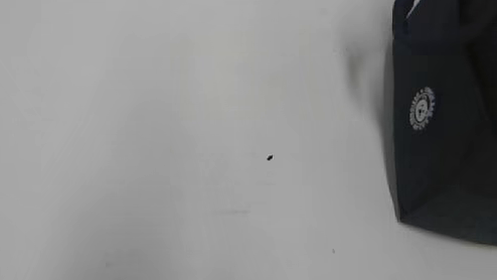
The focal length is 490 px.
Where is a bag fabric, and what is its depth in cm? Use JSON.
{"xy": [474, 47], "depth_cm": 32.0}
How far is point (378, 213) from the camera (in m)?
0.39
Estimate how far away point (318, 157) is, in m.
0.42
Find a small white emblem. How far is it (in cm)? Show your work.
Location: (423, 104)
Endpoints: (417, 130), (427, 87)
Span in the image = √((427 - 417)² + (130 - 87)²) = 44 px
Real span ≈ 3.3 cm
Distance = focal length × real span / span in the image = 490 × 3.3 / 44 = 36.8 cm
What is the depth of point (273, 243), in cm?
37.5
